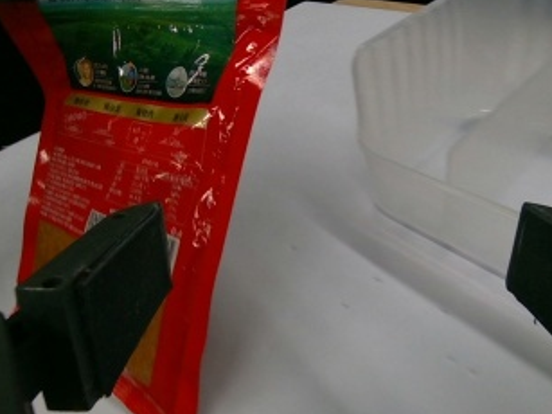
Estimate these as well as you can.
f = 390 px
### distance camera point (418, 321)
7.1 in

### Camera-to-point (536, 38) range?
8.9 in

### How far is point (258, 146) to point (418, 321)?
7.5 in

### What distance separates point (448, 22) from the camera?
8.9 in

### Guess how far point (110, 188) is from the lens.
7.4 in

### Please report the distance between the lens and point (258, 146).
12.5 in

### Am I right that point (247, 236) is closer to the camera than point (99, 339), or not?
no

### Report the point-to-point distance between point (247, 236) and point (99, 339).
7.0 in

